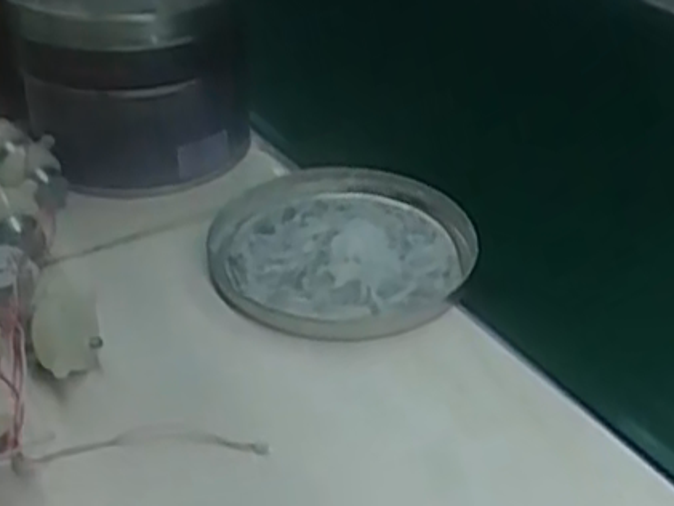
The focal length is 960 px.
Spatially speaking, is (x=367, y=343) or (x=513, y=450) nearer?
(x=513, y=450)

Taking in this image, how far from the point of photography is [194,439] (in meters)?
0.371

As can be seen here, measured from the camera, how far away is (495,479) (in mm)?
366

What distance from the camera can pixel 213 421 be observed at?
378mm

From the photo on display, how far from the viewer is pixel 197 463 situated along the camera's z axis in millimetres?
363

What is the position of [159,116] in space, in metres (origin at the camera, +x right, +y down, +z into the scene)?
(-0.095, -0.073, 0.514)

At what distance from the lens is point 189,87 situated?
45.8 cm

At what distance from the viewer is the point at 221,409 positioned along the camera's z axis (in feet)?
1.270

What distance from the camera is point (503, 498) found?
36.0cm

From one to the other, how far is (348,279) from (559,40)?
0.384 meters

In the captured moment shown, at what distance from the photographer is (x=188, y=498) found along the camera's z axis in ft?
1.149

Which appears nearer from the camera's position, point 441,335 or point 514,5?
point 441,335

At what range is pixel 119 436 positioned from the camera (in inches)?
14.64

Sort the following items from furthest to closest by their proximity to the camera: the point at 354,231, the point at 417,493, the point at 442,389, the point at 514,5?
the point at 514,5, the point at 354,231, the point at 442,389, the point at 417,493

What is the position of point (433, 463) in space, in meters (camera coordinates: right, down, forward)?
(0.037, 0.081, 0.370)

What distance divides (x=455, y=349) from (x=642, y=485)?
3.85 inches

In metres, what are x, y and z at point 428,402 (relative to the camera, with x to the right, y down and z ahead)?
(0.038, 0.062, 0.395)

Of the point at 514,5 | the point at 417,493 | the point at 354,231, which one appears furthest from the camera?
the point at 514,5

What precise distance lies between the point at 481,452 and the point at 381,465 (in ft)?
0.136

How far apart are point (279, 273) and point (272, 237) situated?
0.020 meters

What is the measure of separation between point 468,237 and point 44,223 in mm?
211

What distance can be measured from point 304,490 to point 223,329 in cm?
9.7

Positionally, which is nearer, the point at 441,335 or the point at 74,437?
the point at 74,437
